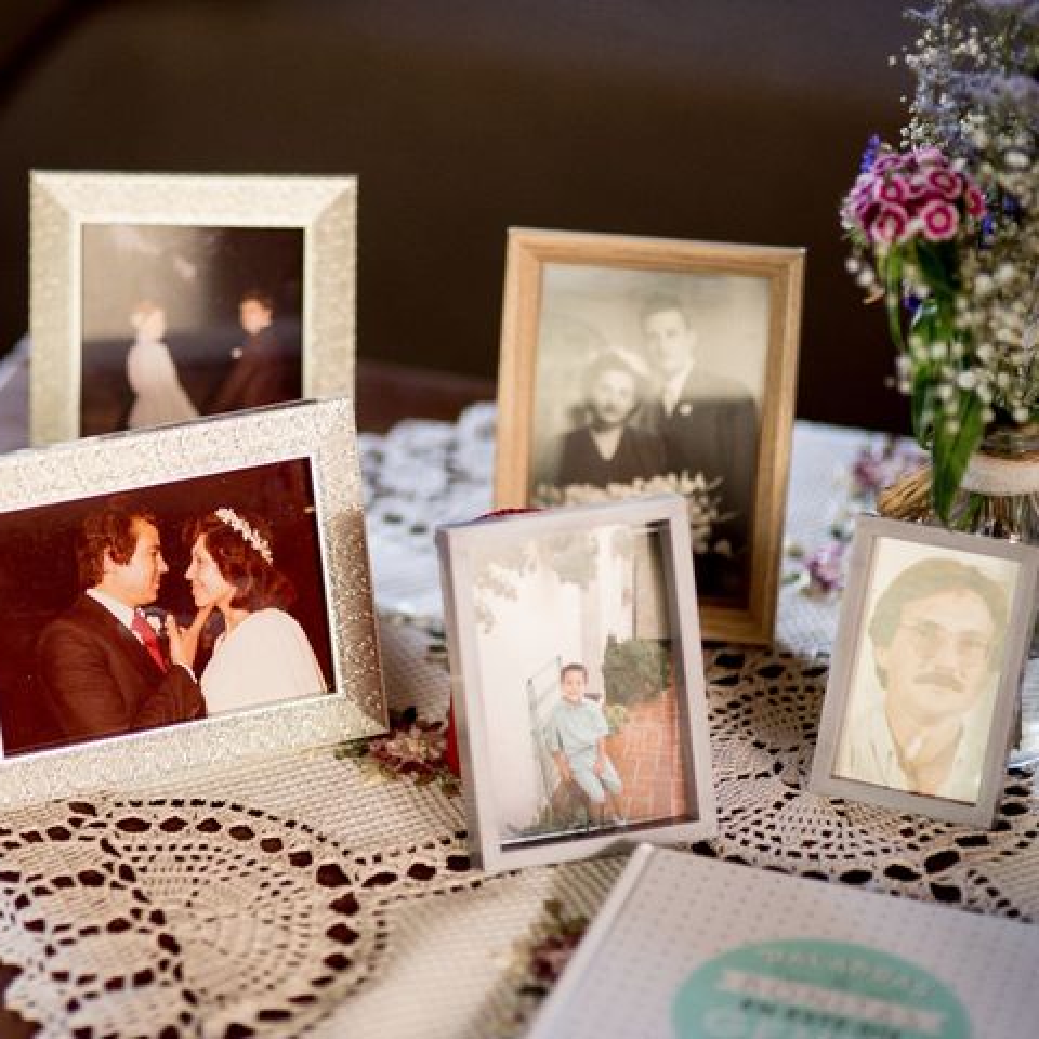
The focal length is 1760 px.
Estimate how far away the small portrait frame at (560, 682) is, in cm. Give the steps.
Endpoints: (560, 509), (595, 855)
Real size: about 18.9 cm
Apparent size = sqrt((595 - 560)^2 + (855 - 509)^2) = 348 px
Distance from the camera = focal length * real size / apparent size = 1760 * 18.9 / 348 = 95.6 cm
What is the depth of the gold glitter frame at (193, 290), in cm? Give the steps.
Endpoints: (29, 307), (356, 307)
Real size: about 23.3 cm
Apparent size = 356 - 29 = 327 px
Distance from the camera = focal length * real size / apparent size = 1760 * 23.3 / 327 = 125.4 cm
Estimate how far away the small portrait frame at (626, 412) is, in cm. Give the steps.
Endpoints: (706, 242), (706, 639)
Real size: about 26.3 cm
Apparent size = 639 - 242 = 397 px
Distance from the camera = focal length * real size / apparent size = 1760 * 26.3 / 397 = 116.6 cm
